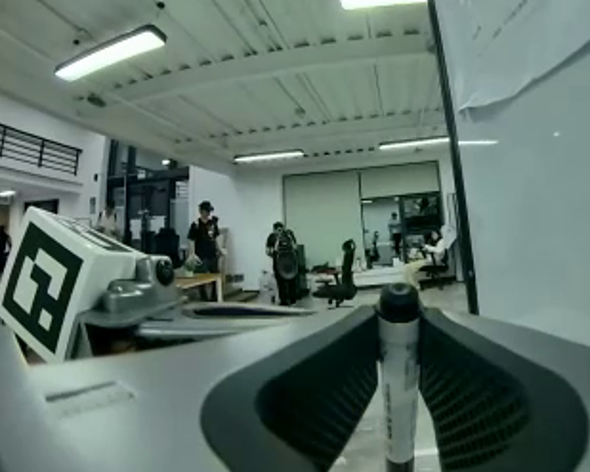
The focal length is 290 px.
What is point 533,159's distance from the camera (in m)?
0.111

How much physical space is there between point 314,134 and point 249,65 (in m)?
1.481

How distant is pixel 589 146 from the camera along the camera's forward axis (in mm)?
69

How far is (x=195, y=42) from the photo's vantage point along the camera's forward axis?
7.484ft

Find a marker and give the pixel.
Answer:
(396, 383)

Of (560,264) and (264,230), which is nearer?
(560,264)

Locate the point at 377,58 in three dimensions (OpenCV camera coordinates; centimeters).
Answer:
(61.3, -150.5, 209.1)

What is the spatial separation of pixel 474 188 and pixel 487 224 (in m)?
0.036

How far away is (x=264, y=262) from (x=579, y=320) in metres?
4.697

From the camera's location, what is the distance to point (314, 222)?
14.283ft

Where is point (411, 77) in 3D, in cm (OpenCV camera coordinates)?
(117.6, -171.7, 263.2)

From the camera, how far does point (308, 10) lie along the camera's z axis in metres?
1.805

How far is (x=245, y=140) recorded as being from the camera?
4125 millimetres

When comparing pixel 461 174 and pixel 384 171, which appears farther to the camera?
pixel 384 171

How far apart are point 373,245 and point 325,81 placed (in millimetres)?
2361

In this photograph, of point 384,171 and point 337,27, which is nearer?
point 337,27

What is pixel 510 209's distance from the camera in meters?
0.148

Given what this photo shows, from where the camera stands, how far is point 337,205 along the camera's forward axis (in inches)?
166.46
